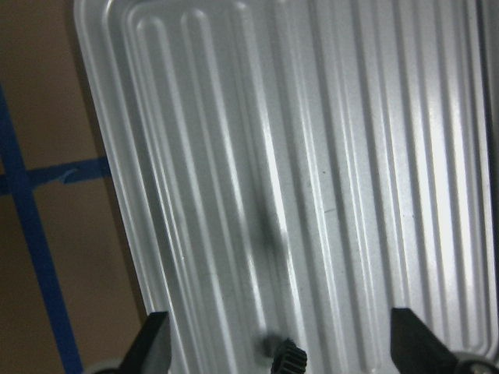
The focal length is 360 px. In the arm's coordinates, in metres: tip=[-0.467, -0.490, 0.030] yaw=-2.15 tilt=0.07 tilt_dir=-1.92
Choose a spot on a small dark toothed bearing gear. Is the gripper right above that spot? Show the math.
Small dark toothed bearing gear: at (290, 358)
Spot straight below the gripper: (269, 290)
Offset right in the picture ≈ 0.010 m
Offset up in the picture ≈ -0.036 m
Picture right, in the arm's axes = (cos(yaw), sin(yaw)) = (cos(-2.15), sin(-2.15)) = (-0.547, -0.837)
Picture up, in the arm's axes = (-sin(yaw), cos(yaw)) = (0.837, -0.547)
Move = offset right · picture right + offset up · picture up = 0.010 · (-0.547, -0.837) + (-0.036) · (0.837, -0.547) = (-0.036, 0.011) m
Target = tip + move = (-0.467, -0.490) + (-0.036, 0.011) = (-0.503, -0.479) m
Length of the move = √((-0.036)² + 0.011²) = 0.038 m
Lined up (within 0.02 m)? 0.038 ≥ 0.02, so no
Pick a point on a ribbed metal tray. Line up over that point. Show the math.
Ribbed metal tray: at (295, 142)
Spot straight below the gripper: (269, 290)
Offset right in the picture ≈ 0.014 m
Offset up in the picture ≈ 0.077 m
Picture right, in the arm's axes = (cos(yaw), sin(yaw)) = (cos(-2.15), sin(-2.15)) = (-0.547, -0.837)
Picture up, in the arm's axes = (-sin(yaw), cos(yaw)) = (0.837, -0.547)
Move = offset right · picture right + offset up · picture up = 0.014 · (-0.547, -0.837) + 0.077 · (0.837, -0.547) = (0.057, -0.054) m
Target = tip + move = (-0.467, -0.490) + (0.057, -0.054) = (-0.410, -0.544) m
Length of the move = √(0.057² + (-0.054)²) = 0.079 m
Lined up before moving (within 0.02 m)? 0.079 ≥ 0.02, so no
